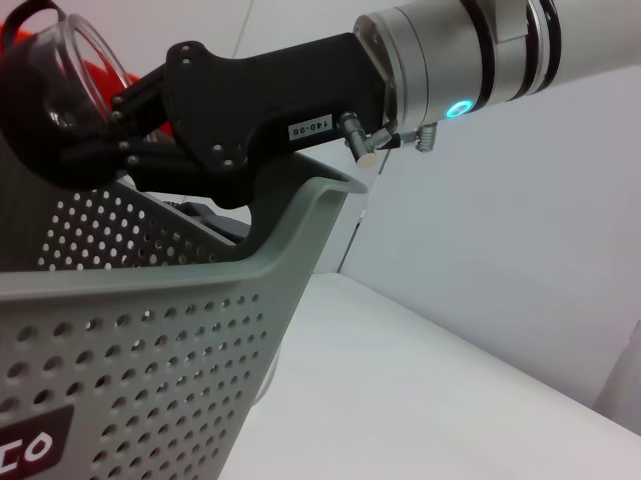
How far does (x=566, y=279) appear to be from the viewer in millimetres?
801

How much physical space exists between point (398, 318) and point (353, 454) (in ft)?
1.271

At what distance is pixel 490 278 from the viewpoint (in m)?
0.839

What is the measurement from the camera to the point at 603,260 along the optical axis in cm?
78.3

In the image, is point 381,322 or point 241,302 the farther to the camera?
point 381,322

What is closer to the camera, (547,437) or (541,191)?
(547,437)

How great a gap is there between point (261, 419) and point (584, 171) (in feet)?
1.868

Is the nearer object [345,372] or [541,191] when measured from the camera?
[345,372]

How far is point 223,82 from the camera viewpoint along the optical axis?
0.846 feet

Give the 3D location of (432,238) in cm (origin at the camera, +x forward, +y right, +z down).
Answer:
(87.3, 16.9, -0.7)

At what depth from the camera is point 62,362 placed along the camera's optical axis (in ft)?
0.544

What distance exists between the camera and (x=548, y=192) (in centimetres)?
80.9

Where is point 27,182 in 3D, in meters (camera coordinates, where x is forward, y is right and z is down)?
(0.386, -0.179, -0.038)

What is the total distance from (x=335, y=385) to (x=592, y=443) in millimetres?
305

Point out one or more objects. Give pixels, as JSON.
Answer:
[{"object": "clear glass cup", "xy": [75, 60]}]

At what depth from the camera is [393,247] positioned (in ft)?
2.946

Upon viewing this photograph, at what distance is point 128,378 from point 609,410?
761 mm

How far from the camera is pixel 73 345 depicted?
6.56 inches
